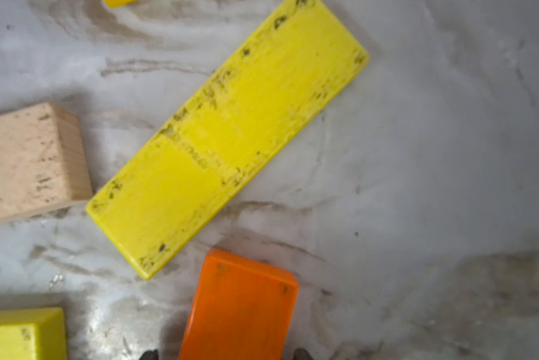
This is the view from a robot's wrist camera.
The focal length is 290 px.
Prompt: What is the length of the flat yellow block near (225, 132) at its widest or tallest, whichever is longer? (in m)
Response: roughly 0.088m

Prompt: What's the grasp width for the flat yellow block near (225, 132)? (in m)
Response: roughly 0.029m

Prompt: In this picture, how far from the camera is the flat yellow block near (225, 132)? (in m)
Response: roughly 0.084m

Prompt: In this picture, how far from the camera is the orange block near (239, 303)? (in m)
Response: roughly 0.084m

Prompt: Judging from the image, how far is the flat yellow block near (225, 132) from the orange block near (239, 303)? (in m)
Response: roughly 0.046m

